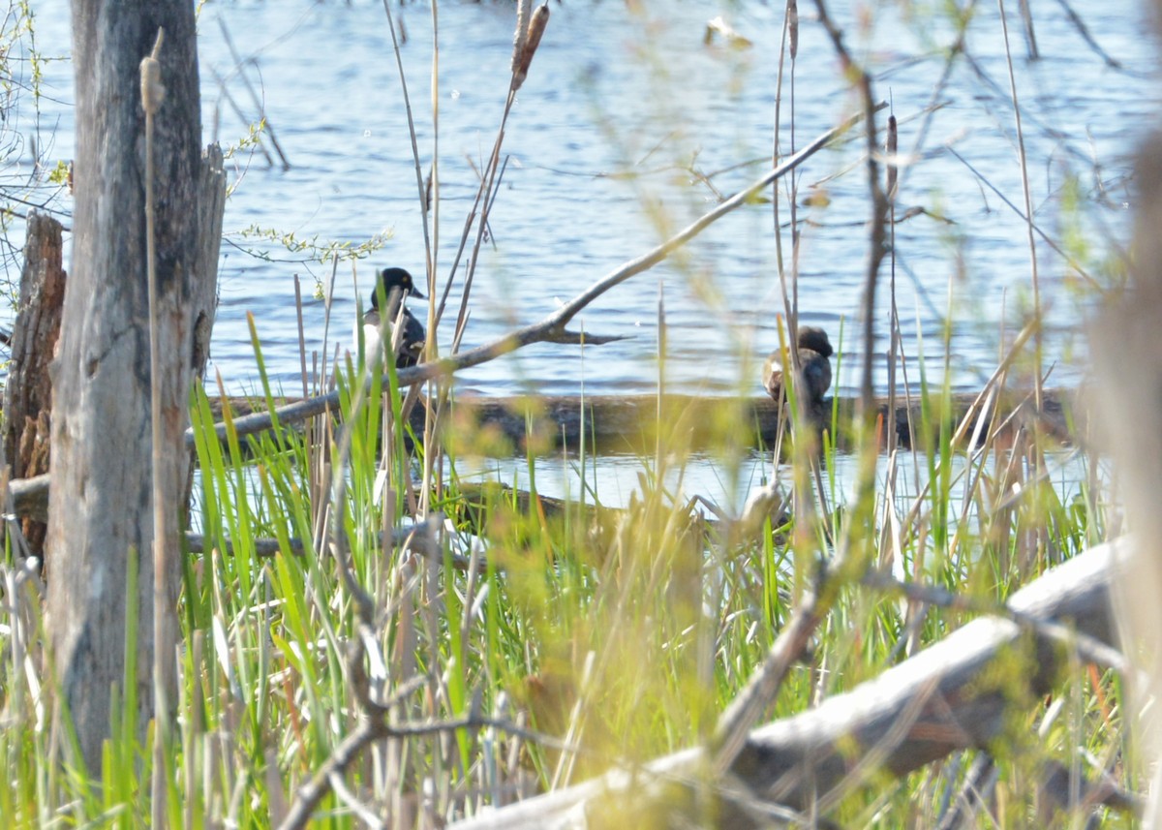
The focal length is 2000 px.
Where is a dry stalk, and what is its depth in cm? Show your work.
Pixel: (158, 488)
Edges: (158, 29), (158, 825)
Size in pixels = 825 − 29 = 796 px
Actual size ≈ 165.5 cm
Distance from the camera = focal length × actual size / size in pixels = 2000 × 165.5 / 796 = 415.8 cm
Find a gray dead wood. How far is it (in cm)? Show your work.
Pixel: (866, 716)
Edges: (461, 828), (1108, 619)
Size in pixels = √((1108 − 461)² + (828 − 619)²) = 680 px
Actual size ≈ 125.8 cm
Distance from the camera = focal length × actual size / size in pixels = 2000 × 125.8 / 680 = 370.0 cm
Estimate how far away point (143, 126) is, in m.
5.067
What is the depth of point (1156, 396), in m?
2.920
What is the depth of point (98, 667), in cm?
520.5
